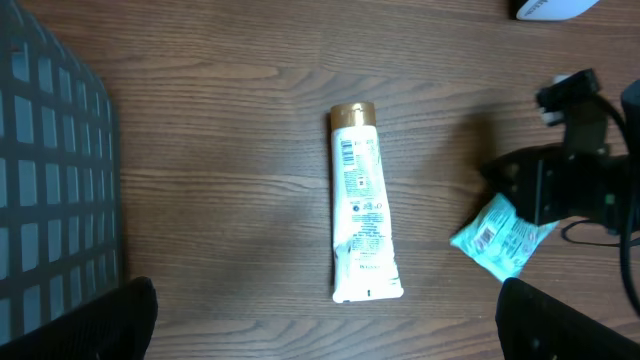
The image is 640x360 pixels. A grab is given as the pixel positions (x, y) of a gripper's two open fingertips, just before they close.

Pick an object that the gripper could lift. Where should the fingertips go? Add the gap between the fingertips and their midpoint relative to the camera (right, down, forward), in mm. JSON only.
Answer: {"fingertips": [[323, 206], [389, 198]], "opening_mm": 75, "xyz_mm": [40, 24, 360]}

